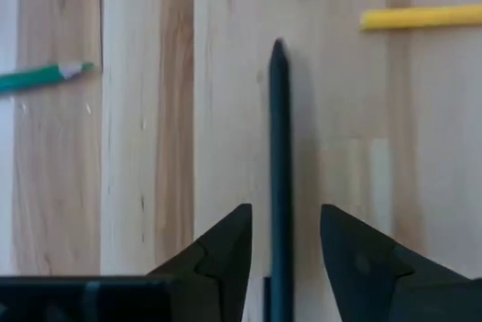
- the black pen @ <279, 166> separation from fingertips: 2.9 centimeters.
